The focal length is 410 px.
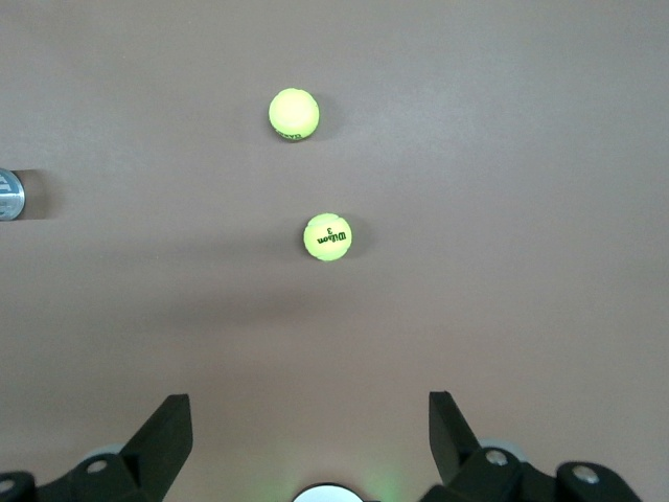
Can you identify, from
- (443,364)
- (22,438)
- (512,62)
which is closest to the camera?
(512,62)

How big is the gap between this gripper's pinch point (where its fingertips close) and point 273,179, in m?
0.49

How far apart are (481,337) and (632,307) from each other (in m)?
0.24

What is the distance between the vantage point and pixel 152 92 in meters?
0.59

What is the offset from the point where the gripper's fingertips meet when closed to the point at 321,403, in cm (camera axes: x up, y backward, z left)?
(-19.3, -51.5, 1.5)

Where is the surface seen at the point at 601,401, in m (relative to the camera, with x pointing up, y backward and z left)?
(-0.245, -0.662, -0.437)

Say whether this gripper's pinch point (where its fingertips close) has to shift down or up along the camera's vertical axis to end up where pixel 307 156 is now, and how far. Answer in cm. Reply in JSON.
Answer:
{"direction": "up", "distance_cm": 20.3}

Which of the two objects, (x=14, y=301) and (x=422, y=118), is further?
(x=14, y=301)

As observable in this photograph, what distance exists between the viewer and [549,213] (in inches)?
23.89

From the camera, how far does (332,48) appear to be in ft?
1.88

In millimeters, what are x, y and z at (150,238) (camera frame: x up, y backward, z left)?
(22, -633, 294)

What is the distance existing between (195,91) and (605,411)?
0.83 metres

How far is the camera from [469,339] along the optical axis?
0.65 meters

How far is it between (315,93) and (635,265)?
1.811 ft

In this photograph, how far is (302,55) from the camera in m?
0.58

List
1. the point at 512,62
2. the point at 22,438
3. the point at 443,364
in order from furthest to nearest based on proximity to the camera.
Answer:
the point at 22,438 → the point at 443,364 → the point at 512,62

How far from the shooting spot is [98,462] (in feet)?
0.34

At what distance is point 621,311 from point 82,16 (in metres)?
0.92

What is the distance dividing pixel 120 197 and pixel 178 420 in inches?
22.66

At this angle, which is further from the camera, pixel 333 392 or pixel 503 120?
pixel 333 392

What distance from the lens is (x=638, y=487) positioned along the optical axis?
690 mm

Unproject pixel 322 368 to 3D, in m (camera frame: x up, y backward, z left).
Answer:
(-0.191, -0.667, 0.024)

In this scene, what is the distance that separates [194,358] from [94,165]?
341 millimetres

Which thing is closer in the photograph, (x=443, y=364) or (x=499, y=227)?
(x=499, y=227)

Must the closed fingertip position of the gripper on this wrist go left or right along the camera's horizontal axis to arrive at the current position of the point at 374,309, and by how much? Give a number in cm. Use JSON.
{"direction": "right", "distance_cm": 7.1}

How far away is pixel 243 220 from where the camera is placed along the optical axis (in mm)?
624

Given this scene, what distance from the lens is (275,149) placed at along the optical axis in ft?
1.98
